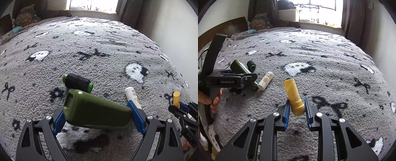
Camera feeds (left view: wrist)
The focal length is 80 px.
Q1. How far is the white lip-balm tube seen at <133, 97> from the grey patterned fleece blanket seen at <99, 49>? (in mm) Leave out the unit.
A1. 179

Q2. the white lip-balm tube seen at <133, 97> further than 50 millimeters from cam
A2. Yes.

Q3. What's the depth to pixel <155, 44>? (in mm) Leave out the unit.
A3. 470

Q4. how far is it the dark green flat case seen at <94, 111> to pixel <146, 110>
(in mm) Leave out the unit.
A4. 123

Q5. Depth estimate for the grey patterned fleece blanket seen at <99, 49>, please. (in mm) Leave out the unit.
A5. 237

Q6. Give me the depth of the dark green flat case seen at <94, 111>. (in mm) Leave out the unit.
A6. 72

Q7. Tell me the distance between the camera and pixel <70, 107>. (in mm) Leave out the unit.
A7. 66

